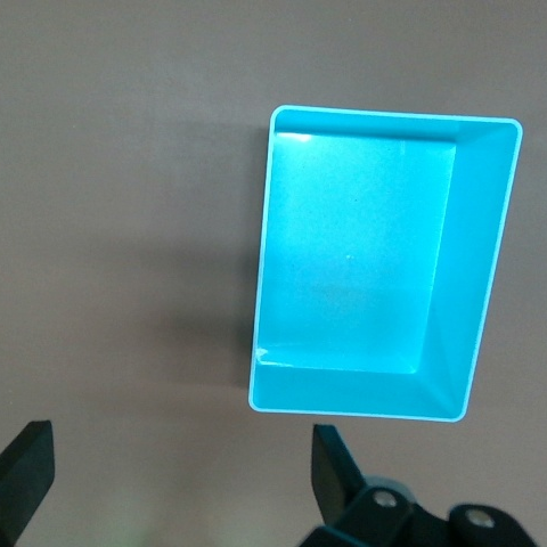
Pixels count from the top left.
The box at x=486, y=274 appears at a camera distance of 46 cm.
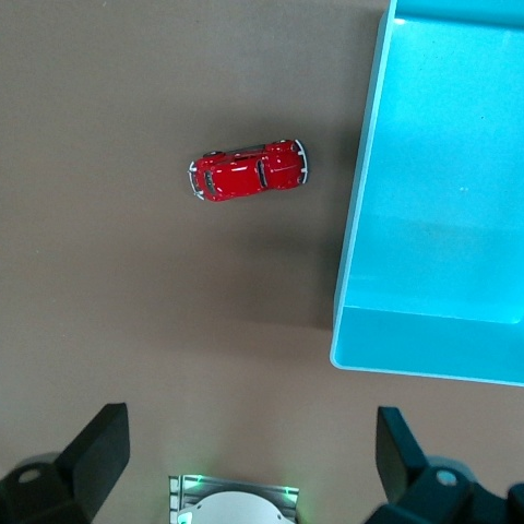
The toy at x=248, y=173 appears at a camera distance of 40 cm.
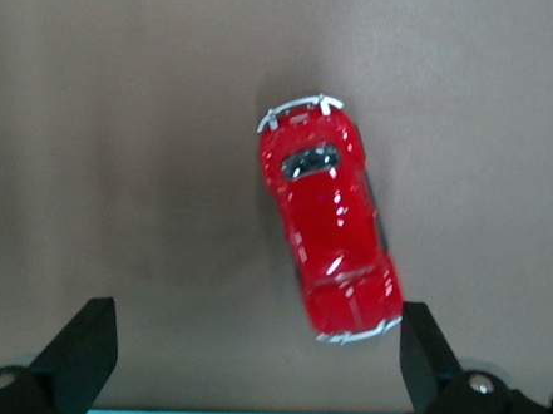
The car at x=327, y=230 appears at a camera distance of 20 cm.
